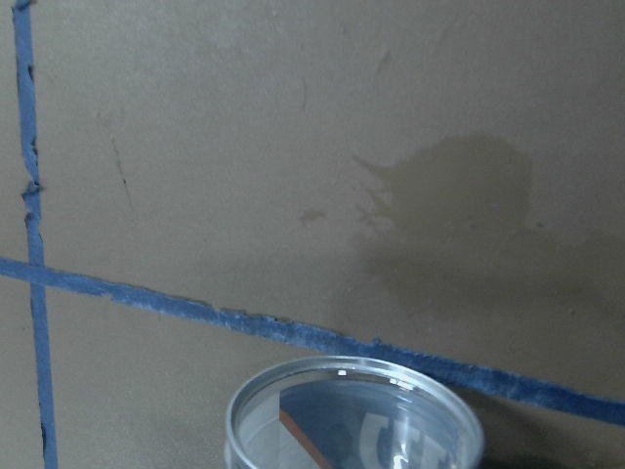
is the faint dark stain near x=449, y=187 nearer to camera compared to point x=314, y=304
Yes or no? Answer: yes
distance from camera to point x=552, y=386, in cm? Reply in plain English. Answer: It's about 15.4 centimeters away.
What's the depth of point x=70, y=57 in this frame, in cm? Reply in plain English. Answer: Depth: 19.5 centimeters.
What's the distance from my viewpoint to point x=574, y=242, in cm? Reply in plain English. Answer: Roughly 14.4 centimeters from the viewpoint.
